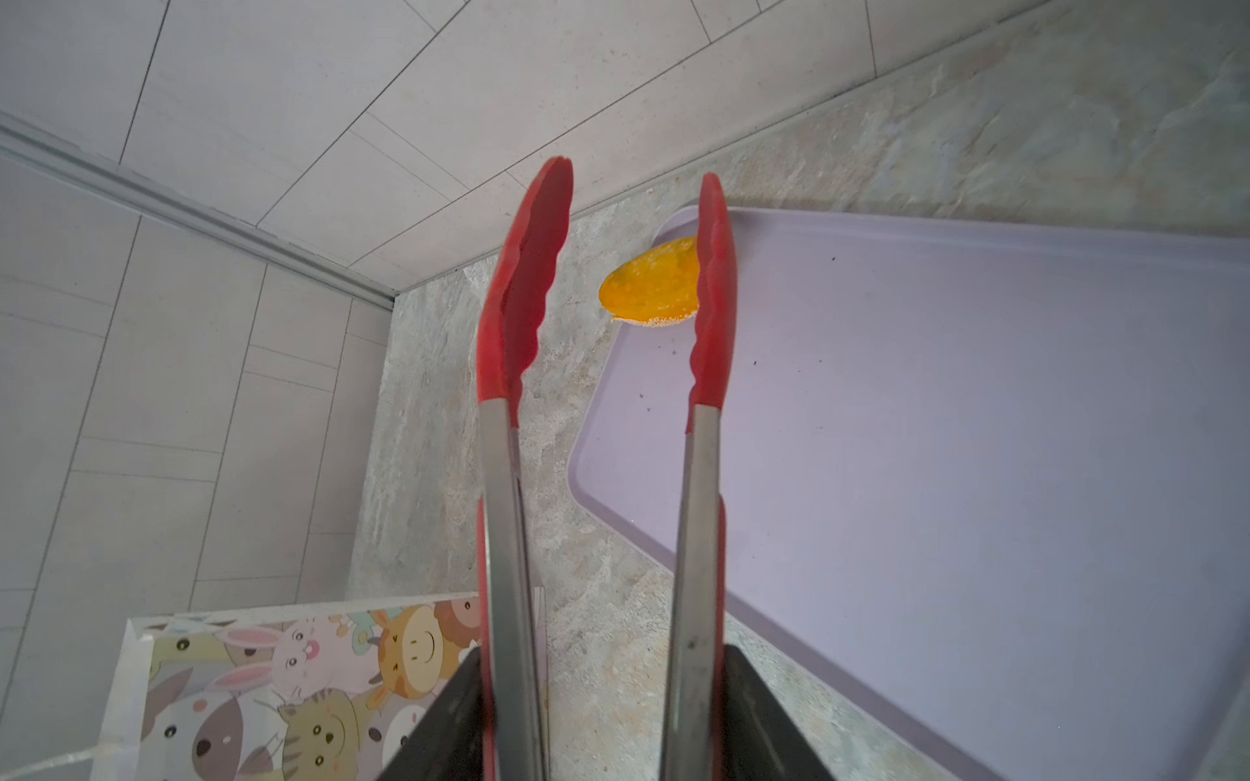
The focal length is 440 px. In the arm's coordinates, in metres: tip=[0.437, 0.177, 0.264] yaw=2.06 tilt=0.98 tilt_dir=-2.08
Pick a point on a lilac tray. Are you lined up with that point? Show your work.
Lilac tray: at (987, 435)
Going straight down, the gripper lands at: (596, 673)
Gap right in the picture ≈ 0.090 m
Gap up in the picture ≈ 0.086 m
Picture right, in the arm's axes = (cos(yaw), sin(yaw)) = (cos(2.06), sin(2.06)) = (-0.470, 0.883)
Picture up, in the arm's axes = (-sin(yaw), cos(yaw)) = (-0.883, -0.470)
Move = gap right · picture right + gap up · picture up = 0.090 · (-0.470, 0.883) + 0.086 · (-0.883, -0.470) = (-0.118, 0.039) m
Target = tip + move = (0.437, 0.177) + (-0.118, 0.039) = (0.319, 0.216) m
Length of the move = √((-0.118)² + 0.039²) = 0.124 m
Lined up (within 0.02 m)? 0.124 ≥ 0.02, so no
